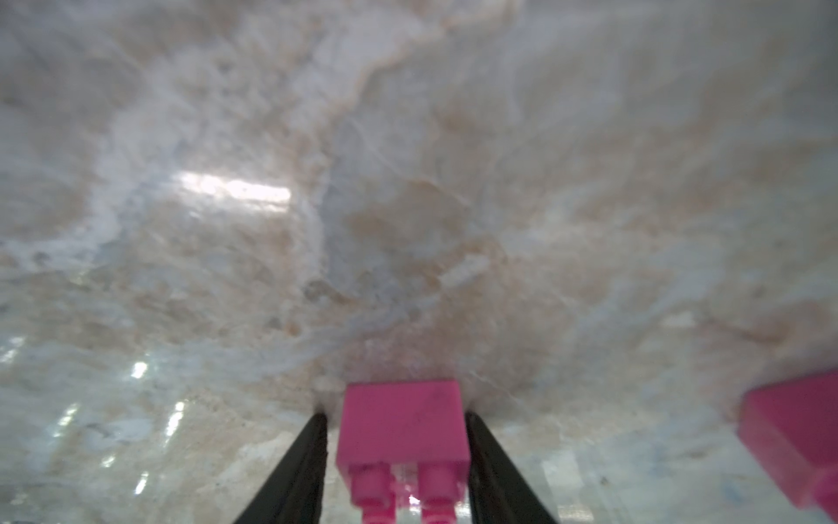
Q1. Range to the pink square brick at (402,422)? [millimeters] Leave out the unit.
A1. 77

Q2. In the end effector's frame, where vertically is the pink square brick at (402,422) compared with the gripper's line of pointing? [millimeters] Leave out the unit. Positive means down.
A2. -19

